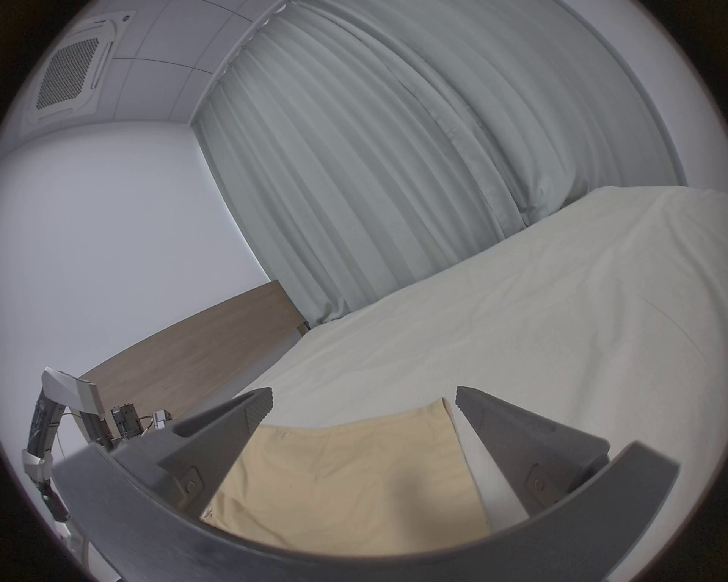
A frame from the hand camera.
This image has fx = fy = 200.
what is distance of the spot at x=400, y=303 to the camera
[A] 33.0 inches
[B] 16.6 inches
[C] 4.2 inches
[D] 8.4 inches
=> [A]
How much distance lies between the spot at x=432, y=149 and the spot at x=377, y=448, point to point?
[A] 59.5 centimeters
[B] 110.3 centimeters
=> [B]
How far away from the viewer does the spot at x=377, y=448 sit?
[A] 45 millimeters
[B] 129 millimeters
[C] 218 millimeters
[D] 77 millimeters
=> [C]
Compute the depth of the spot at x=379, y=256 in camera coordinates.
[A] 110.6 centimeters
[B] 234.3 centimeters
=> [A]
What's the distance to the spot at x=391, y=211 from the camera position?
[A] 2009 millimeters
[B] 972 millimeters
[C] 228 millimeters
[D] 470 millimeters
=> [B]
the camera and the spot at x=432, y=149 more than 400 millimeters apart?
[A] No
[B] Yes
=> [B]
